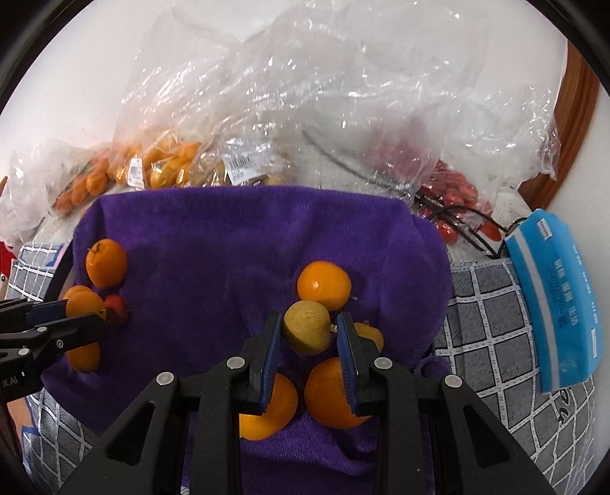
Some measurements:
[request] Next: depth of the point at 501,196 minus depth of the point at 214,79.
[1] 62 millimetres [2] 42 millimetres
[reply] 1
[request] What's the camera depth reading for the point at 471,134?
[1] 199 millimetres [2] 389 millimetres
[reply] 1
[request] The point at 479,295 from the point at 332,196, distance?
[1] 147 millimetres [2] 98 millimetres [3] 66 millimetres [4] 44 millimetres
[reply] 1
[request] what's the real distance the point at 213,324 to the point at 214,79
[1] 369 millimetres [2] 242 millimetres [3] 104 millimetres [4] 159 millimetres
[reply] 2
[request] How much distance separates the camera from the point at 213,324?
[1] 143 millimetres [2] 217 millimetres [3] 95 millimetres [4] 62 millimetres
[reply] 1
[request] Could you estimate how far the point at 332,196 is from the camera?
[1] 170 millimetres [2] 375 millimetres [3] 253 millimetres [4] 115 millimetres
[reply] 1
[request] When you look at this photo, can you tell me which of the two, the point at 479,295 or the point at 313,170, is positioned farther away from the camera that took it?
[1] the point at 313,170 [2] the point at 479,295
[reply] 1
